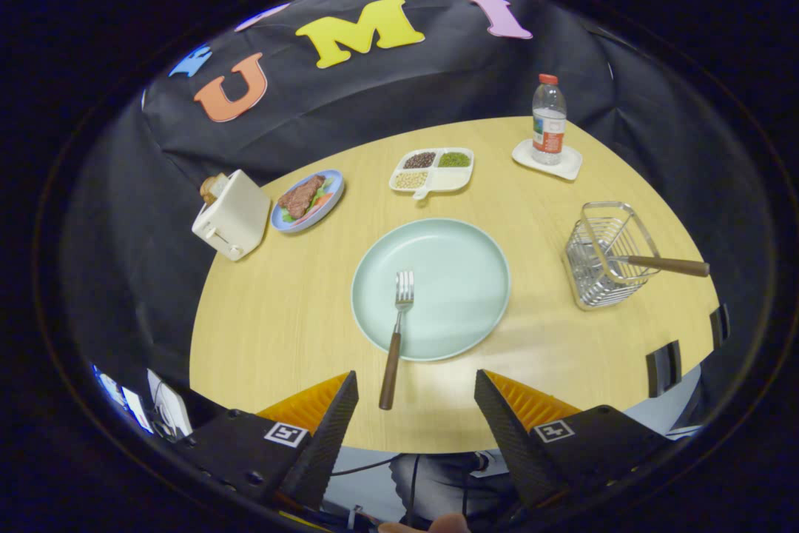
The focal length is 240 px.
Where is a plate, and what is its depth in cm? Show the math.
Pixel: (459, 258)
Opposite edges: (351, 290), (510, 290)
Size in pixels = 510 − 351 = 159 px
Physical size ≈ 20.2 cm
Distance from the camera = focal length × physical size ÷ size in pixels = 240 × 20.2 ÷ 159 = 30.5 cm
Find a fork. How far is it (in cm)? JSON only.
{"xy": [397, 334], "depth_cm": 25.5}
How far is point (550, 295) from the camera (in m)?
0.265
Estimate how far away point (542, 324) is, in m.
0.249
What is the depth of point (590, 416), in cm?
5.9
